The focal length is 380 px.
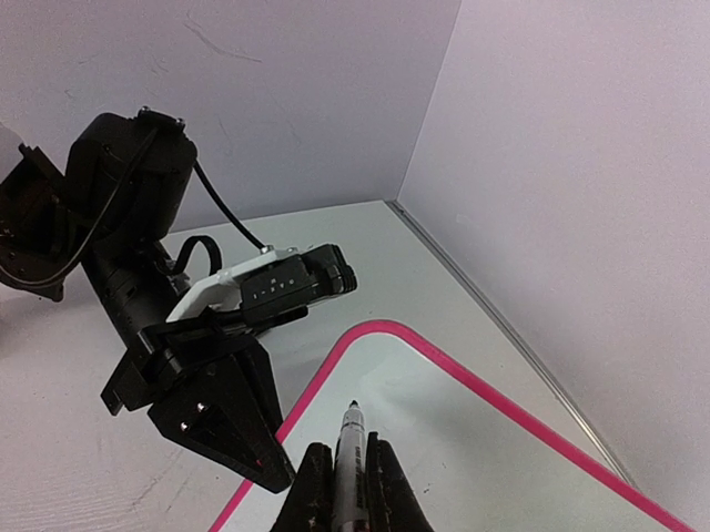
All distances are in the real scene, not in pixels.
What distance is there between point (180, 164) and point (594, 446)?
57.3 centimetres

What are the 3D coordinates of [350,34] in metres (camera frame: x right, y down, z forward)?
(0.003, -0.337, 0.486)

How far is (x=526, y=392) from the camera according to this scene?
1.504 feet

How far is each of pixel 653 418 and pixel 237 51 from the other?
73.2cm

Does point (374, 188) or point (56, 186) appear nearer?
point (56, 186)

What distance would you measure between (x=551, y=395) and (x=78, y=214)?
56.5 cm

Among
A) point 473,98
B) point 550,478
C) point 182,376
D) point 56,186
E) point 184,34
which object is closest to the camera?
point 550,478

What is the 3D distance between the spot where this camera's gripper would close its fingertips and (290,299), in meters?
0.089

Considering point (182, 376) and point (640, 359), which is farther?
point (640, 359)

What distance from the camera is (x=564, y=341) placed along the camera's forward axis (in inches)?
19.24

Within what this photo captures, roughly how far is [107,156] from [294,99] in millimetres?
403

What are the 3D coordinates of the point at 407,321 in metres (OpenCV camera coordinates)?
(0.082, 0.075, 0.513)

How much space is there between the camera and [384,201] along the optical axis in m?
0.763

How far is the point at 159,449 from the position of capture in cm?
31.5

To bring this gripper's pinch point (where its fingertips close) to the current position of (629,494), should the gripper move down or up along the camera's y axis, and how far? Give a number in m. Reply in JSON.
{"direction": "down", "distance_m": 0.058}

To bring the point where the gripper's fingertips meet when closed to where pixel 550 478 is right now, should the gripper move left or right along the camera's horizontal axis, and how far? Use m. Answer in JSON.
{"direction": "right", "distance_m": 0.090}

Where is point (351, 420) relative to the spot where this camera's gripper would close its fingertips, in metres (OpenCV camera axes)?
(-0.001, 0.003, 0.033)

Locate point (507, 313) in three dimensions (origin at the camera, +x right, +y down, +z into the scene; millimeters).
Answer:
(259, 75, 580)

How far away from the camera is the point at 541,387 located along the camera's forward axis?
469 millimetres

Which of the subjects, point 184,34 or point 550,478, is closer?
point 550,478

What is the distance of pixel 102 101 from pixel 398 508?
51.6 centimetres

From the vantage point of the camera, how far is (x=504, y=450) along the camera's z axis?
5.75 inches

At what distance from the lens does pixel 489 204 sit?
1.881ft

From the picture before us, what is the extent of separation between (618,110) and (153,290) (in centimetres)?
50.8

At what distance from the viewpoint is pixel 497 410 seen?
14.9 cm

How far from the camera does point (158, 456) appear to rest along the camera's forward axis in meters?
0.310

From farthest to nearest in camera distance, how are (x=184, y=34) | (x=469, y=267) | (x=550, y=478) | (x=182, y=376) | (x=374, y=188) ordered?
(x=374, y=188) → (x=469, y=267) → (x=184, y=34) → (x=182, y=376) → (x=550, y=478)
